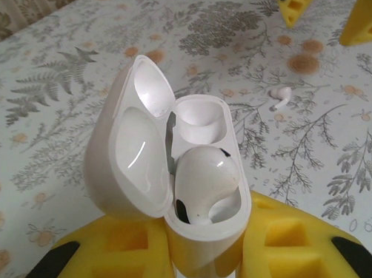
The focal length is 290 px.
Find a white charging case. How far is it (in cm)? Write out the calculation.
Location: (130, 168)
Endpoints: (96, 125), (249, 214)
Apparent span = √((249 − 96)² + (214 − 125)²) = 177 px
True span ≈ 4.0 cm
Depth = focal length × true span ÷ apparent span = 290 × 4.0 ÷ 177 = 6.6 cm
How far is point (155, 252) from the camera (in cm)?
5.9
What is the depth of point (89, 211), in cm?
26.1
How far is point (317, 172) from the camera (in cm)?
26.5
